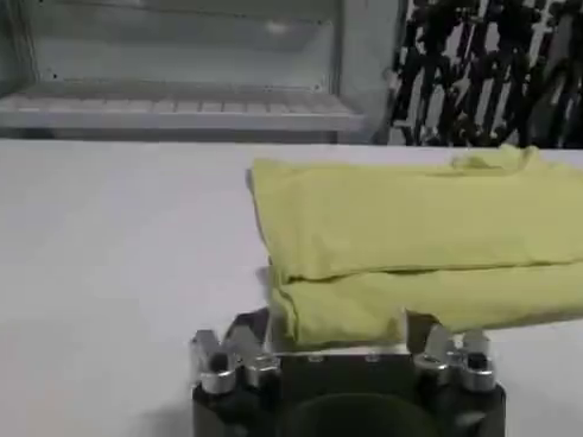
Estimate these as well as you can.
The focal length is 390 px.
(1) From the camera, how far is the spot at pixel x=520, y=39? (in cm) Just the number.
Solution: 116.2
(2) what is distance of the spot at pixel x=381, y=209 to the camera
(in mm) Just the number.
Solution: 379
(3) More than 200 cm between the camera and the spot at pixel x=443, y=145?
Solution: no
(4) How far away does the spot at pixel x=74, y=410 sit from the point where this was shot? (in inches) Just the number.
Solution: 7.3
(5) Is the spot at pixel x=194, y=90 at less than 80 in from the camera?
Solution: yes
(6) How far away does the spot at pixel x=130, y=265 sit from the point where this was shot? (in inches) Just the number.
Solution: 11.4
